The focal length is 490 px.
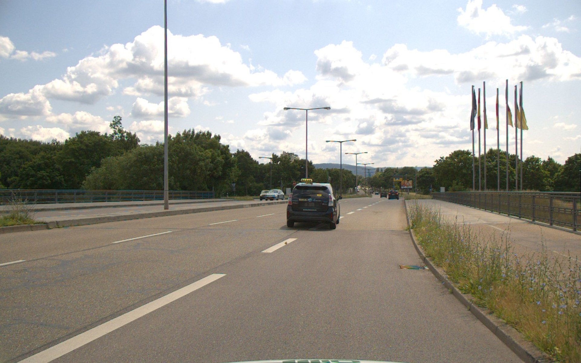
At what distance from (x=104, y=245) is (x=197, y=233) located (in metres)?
3.57

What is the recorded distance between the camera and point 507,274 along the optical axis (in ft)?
19.7

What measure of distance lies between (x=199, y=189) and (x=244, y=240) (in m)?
56.4

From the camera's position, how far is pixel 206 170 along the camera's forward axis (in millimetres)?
76126

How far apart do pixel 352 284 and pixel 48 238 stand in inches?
331

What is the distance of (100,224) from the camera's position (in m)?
16.8

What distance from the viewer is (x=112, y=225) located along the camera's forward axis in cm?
1638

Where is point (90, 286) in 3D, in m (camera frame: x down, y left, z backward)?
(1.48, 2.94, -7.01)

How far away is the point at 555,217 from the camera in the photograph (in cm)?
1585

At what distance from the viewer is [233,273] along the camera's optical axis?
8440 millimetres

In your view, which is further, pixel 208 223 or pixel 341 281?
pixel 208 223

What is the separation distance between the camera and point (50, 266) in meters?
8.49

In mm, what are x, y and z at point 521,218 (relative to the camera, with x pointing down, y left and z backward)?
(1504, -8941, -19333)

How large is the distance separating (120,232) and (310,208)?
19.6 ft

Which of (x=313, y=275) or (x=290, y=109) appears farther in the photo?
(x=290, y=109)

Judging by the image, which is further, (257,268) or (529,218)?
(529,218)

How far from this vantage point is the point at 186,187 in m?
70.4

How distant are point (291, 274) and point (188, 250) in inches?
140

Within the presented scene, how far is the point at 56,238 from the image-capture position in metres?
12.4

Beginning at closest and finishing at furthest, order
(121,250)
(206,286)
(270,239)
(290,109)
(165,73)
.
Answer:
(206,286), (121,250), (270,239), (165,73), (290,109)

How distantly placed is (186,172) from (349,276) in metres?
56.4

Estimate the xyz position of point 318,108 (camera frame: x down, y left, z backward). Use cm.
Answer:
(-780, -276, -5731)

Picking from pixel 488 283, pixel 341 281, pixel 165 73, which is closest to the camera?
pixel 488 283
